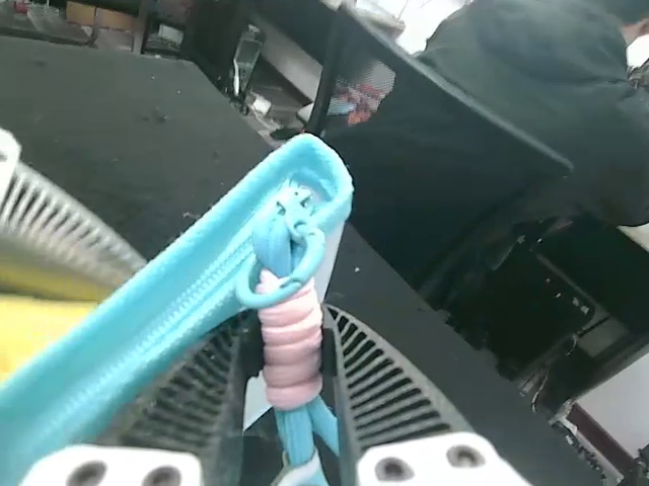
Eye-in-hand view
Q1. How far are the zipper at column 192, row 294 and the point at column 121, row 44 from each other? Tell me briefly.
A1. About 247 centimeters.

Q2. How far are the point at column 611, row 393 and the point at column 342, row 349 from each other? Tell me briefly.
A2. About 181 centimeters.

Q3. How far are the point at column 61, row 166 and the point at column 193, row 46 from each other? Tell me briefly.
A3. About 227 centimeters.

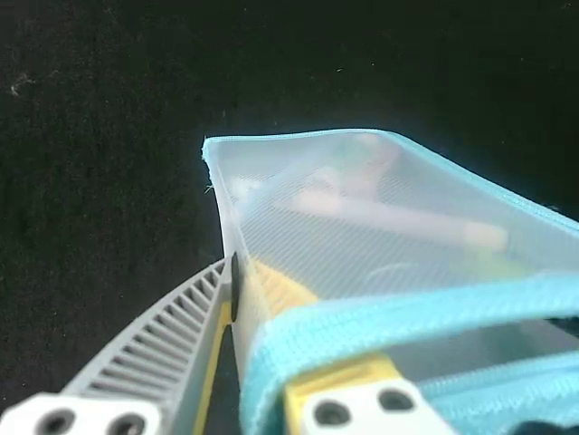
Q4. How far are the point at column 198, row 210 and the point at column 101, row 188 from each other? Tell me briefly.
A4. About 7 centimeters.

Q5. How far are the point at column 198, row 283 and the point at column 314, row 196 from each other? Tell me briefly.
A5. About 13 centimeters.

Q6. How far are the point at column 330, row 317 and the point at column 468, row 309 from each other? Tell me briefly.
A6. About 4 centimeters.

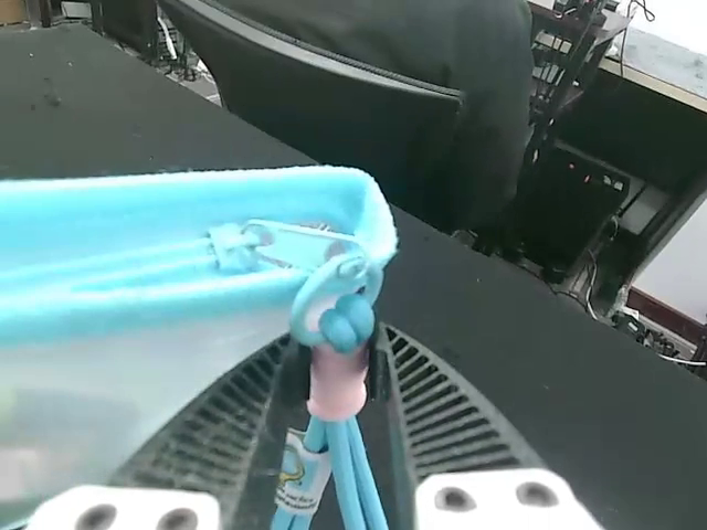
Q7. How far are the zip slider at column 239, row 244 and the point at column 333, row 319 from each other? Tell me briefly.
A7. About 3 centimeters.

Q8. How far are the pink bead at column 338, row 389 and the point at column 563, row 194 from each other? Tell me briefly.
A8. About 129 centimeters.

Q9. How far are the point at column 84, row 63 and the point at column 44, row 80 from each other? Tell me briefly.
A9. About 5 centimeters.

